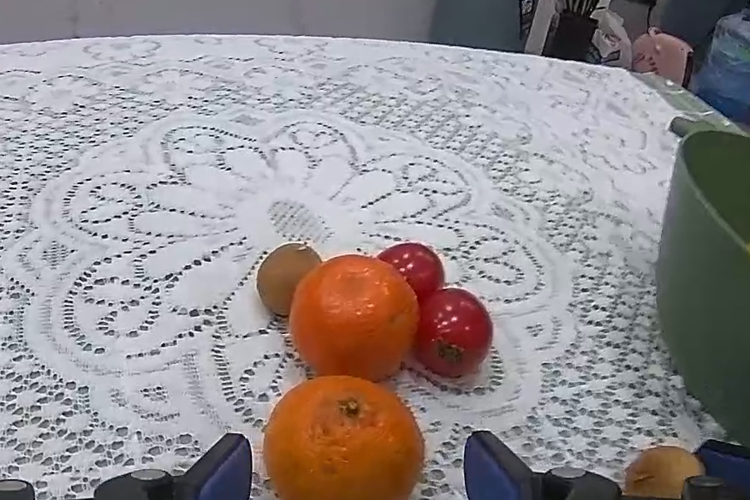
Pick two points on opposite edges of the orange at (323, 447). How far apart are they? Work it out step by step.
Actual size ≈ 4.4 cm
Opposite edges: (264, 437), (422, 466)
Size in pixels = √((422 − 264)² + (466 − 437)²) = 161 px
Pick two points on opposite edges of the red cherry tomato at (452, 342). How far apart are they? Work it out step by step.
Actual size ≈ 3.1 cm
Opposite edges: (448, 376), (460, 289)
Size in pixels = √((460 − 448)² + (376 − 289)²) = 88 px
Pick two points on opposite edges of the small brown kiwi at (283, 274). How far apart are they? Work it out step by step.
Actual size ≈ 2.7 cm
Opposite edges: (264, 305), (303, 244)
Size in pixels = √((303 − 264)² + (305 − 244)²) = 72 px
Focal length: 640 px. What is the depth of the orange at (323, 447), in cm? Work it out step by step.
Distance from the camera = focal length × actual size ÷ size in pixels = 640 × 4.4 ÷ 161 = 17.5 cm
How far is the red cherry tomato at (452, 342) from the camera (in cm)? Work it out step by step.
Distance from the camera = focal length × actual size ÷ size in pixels = 640 × 3.1 ÷ 88 = 22.5 cm
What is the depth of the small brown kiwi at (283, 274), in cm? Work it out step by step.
Distance from the camera = focal length × actual size ÷ size in pixels = 640 × 2.7 ÷ 72 = 24.0 cm
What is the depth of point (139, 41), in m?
0.455
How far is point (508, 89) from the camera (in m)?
0.497
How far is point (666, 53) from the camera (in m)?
1.907
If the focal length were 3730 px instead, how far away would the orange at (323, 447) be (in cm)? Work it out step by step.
Distance from the camera = focal length × actual size ÷ size in pixels = 3730 × 4.4 ÷ 161 = 101.9 cm
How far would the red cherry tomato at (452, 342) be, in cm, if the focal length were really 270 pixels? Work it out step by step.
Distance from the camera = focal length × actual size ÷ size in pixels = 270 × 3.1 ÷ 88 = 9.5 cm
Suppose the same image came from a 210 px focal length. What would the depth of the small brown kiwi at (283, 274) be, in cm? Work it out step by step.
Distance from the camera = focal length × actual size ÷ size in pixels = 210 × 2.7 ÷ 72 = 7.9 cm
